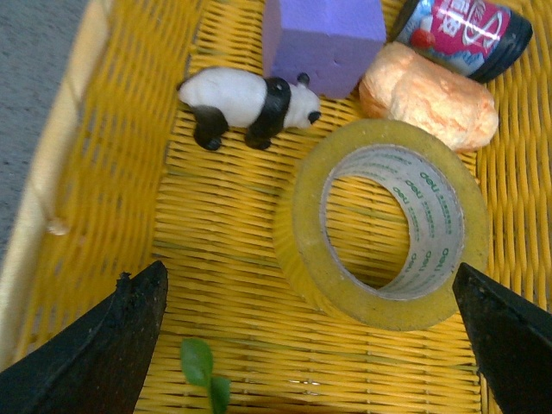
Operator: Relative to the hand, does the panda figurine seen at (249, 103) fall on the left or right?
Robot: left
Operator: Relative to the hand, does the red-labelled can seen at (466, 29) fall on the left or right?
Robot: right
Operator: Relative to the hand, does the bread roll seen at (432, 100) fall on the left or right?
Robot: right
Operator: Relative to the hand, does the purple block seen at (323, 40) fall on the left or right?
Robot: right
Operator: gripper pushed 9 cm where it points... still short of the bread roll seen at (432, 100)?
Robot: yes
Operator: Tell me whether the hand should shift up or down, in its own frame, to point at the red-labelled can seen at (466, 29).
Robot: up
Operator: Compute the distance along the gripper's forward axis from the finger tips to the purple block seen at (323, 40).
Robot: 12 cm
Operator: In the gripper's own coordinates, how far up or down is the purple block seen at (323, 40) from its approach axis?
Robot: up by 6 cm
